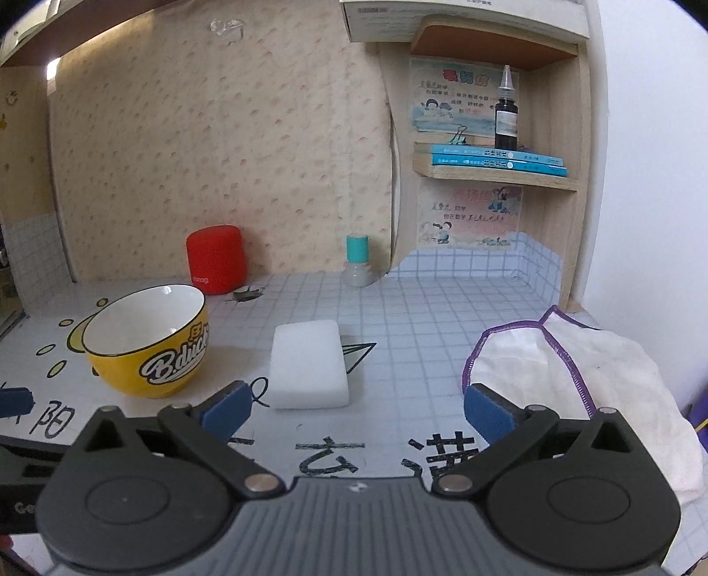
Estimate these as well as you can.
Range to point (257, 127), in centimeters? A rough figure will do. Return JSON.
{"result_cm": 41}
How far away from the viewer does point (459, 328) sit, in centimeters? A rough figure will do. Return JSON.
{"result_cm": 36}
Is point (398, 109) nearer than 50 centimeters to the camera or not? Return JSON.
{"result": true}
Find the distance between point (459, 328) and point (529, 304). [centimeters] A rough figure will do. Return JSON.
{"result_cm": 13}
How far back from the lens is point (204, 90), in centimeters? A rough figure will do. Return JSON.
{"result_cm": 37}
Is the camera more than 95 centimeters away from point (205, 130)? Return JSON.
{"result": false}
